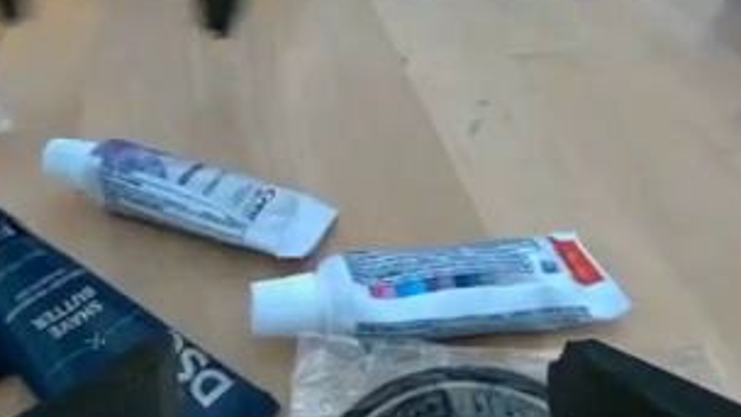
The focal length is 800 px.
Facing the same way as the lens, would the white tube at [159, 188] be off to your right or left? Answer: left
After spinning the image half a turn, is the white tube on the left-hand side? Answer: no
